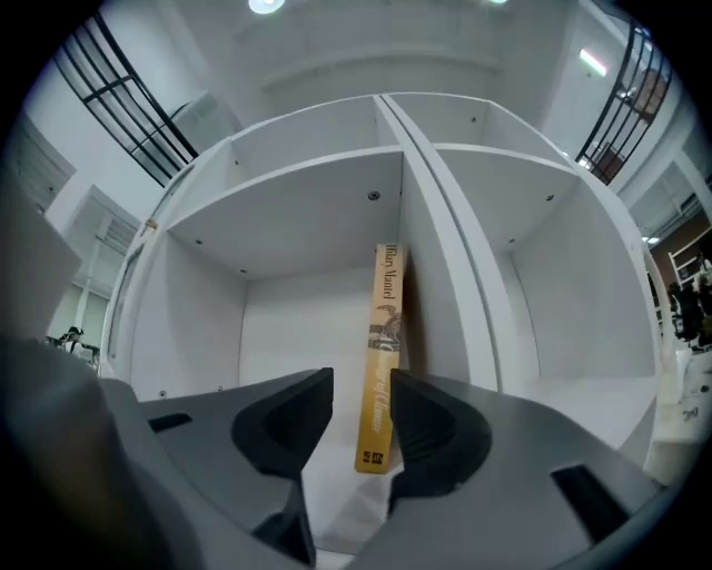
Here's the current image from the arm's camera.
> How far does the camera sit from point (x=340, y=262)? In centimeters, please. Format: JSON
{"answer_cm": 35.1}
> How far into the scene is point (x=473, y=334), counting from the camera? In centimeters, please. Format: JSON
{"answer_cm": 7.6}
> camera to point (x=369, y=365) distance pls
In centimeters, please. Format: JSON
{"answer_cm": 15.0}
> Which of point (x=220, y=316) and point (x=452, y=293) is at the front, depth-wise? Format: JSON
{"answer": "point (x=452, y=293)"}
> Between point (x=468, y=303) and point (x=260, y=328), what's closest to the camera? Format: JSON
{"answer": "point (x=468, y=303)"}
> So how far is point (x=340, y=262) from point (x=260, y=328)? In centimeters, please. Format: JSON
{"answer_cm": 24.8}
